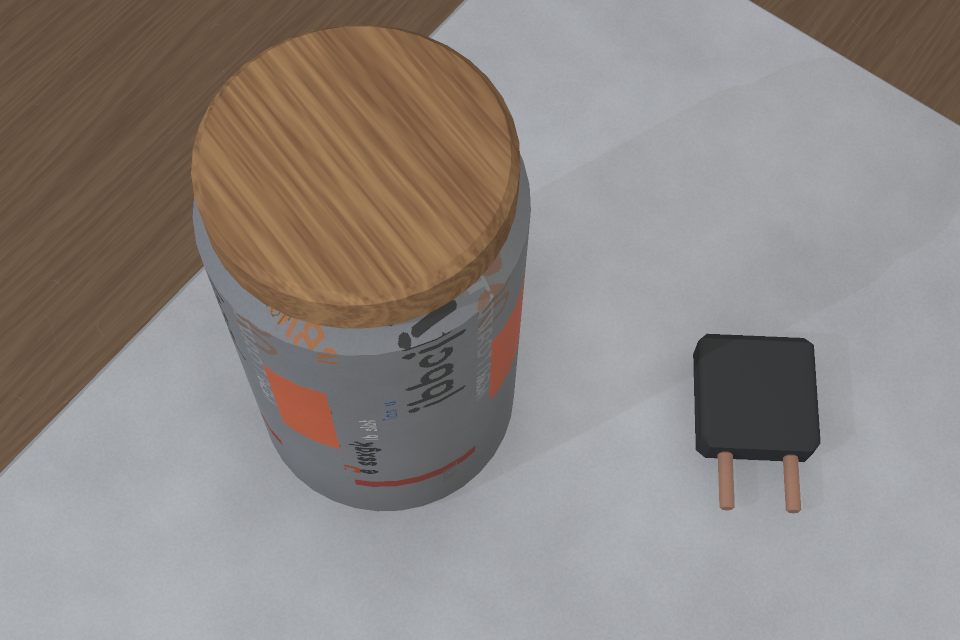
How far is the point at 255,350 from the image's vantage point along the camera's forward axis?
0.30 m

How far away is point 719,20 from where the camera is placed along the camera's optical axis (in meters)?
0.46

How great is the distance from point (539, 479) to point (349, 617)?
0.07m

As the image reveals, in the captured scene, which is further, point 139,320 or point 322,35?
point 139,320

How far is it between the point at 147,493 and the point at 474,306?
0.15 metres

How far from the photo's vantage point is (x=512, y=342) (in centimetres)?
33.0

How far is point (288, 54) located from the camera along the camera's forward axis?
11.30 inches

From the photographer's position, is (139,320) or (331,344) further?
(139,320)

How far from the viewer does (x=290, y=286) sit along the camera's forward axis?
0.867ft

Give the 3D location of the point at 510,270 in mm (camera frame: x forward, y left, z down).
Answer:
(288, -7, -11)

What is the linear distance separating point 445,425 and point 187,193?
947 millimetres

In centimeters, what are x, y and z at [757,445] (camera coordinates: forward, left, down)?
(38.3, -8.0, 3.6)

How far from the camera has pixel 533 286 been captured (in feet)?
1.37

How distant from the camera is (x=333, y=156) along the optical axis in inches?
10.88

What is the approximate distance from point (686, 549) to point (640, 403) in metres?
0.05

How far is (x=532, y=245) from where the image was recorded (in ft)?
1.39

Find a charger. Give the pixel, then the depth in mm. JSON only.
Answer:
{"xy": [756, 406], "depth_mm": 386}

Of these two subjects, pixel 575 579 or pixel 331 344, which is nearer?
pixel 331 344
